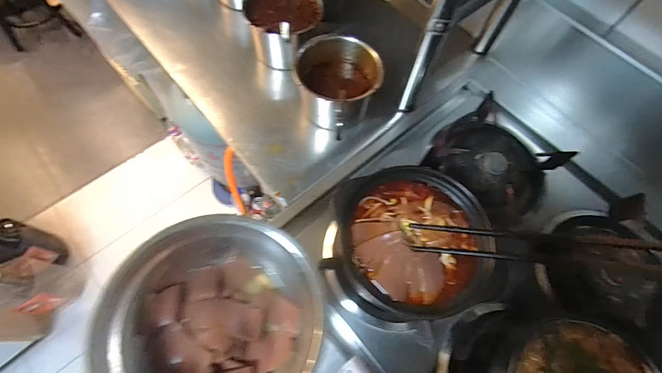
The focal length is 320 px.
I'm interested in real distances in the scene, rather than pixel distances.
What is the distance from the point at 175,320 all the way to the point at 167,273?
46 millimetres

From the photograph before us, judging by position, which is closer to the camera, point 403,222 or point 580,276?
point 403,222

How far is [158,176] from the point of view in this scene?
1.56 metres

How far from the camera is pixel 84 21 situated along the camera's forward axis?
89.3 centimetres

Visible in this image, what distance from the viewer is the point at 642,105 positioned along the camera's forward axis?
727 mm

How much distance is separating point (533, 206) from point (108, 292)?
0.62m

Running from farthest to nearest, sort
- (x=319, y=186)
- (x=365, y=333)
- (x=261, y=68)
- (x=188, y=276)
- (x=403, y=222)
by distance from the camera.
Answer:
(x=261, y=68) > (x=319, y=186) > (x=365, y=333) > (x=403, y=222) > (x=188, y=276)

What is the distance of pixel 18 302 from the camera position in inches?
38.69

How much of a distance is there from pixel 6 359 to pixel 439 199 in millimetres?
1472

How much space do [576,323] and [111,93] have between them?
6.425 feet

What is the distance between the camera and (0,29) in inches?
75.06

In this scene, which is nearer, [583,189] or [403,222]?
[403,222]

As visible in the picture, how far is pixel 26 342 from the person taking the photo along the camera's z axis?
3.533 feet

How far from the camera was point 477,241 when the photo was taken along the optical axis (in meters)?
0.43

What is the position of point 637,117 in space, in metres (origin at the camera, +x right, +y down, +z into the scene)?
(0.705, -0.158, 0.746)

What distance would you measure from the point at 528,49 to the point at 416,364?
0.78 meters

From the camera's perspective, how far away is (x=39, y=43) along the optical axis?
1861 millimetres

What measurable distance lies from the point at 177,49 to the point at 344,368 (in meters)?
0.72

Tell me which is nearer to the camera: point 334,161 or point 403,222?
point 403,222

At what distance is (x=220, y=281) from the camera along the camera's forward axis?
1.135ft

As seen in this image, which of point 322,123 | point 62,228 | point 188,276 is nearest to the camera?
point 188,276

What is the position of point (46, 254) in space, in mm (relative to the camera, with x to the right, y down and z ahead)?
(-988, 235, 1127)

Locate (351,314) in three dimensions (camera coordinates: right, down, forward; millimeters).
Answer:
(32, 196, 497)
